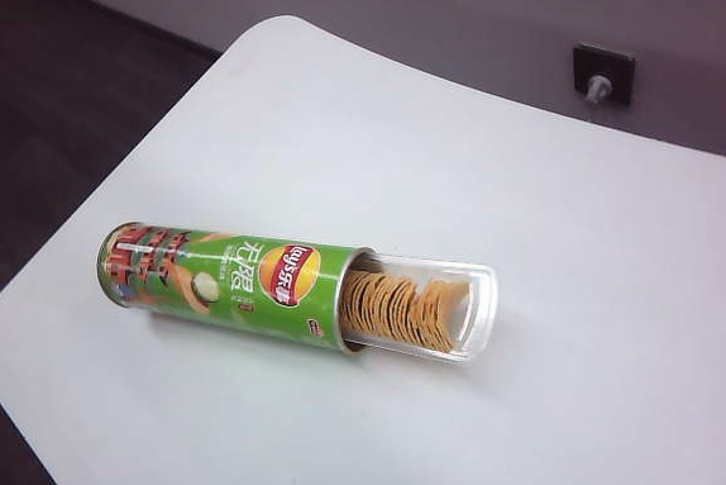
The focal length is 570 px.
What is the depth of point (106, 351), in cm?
48.3
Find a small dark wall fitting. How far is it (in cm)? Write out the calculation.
Position in the image: (603, 70)
Edge pixels: (573, 71), (633, 80)
Size in the image = √((633 − 573)² + (80 − 71)²) = 61 px
True size ≈ 8.7 cm
Distance = focal length × true size ÷ size in the image = 570 × 8.7 ÷ 61 = 81.3 cm
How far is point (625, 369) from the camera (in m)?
0.33
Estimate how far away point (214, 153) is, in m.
0.56
